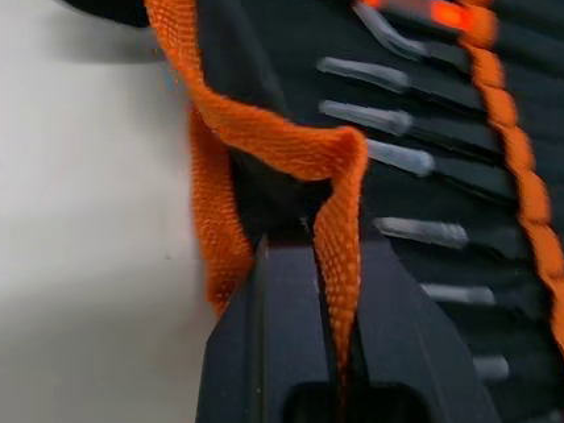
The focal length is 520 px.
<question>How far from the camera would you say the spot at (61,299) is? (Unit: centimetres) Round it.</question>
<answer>~10 cm.</answer>
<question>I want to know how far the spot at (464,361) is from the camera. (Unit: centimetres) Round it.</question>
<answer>~6 cm.</answer>
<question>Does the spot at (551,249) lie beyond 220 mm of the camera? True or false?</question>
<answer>False.</answer>
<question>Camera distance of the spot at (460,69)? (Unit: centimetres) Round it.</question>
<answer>~17 cm.</answer>
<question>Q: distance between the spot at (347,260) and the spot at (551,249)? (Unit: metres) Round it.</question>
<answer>~0.11 m.</answer>
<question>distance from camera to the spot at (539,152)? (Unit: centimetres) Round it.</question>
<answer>~17 cm.</answer>
